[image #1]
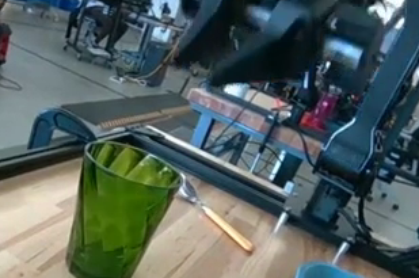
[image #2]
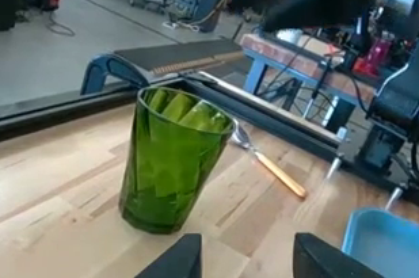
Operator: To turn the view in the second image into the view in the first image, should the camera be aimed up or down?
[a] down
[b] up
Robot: [b]
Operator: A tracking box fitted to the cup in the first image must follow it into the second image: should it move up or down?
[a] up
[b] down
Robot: [a]
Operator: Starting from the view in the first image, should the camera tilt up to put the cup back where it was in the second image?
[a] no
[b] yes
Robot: [a]
